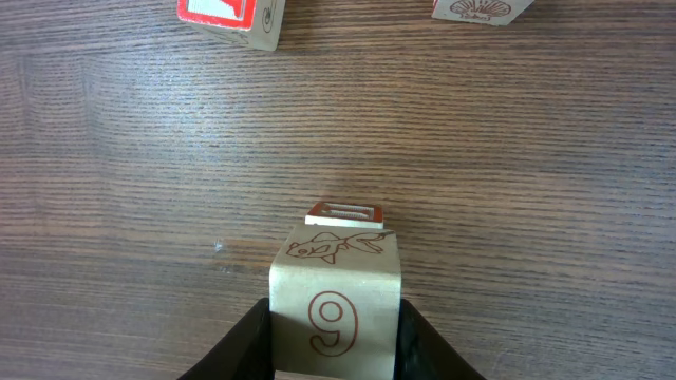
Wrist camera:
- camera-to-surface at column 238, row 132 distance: 16.2 cm
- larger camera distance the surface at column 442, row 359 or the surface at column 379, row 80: The surface at column 379, row 80
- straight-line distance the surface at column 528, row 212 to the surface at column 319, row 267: 11.0 cm
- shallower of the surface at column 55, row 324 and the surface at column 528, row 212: The surface at column 528, row 212
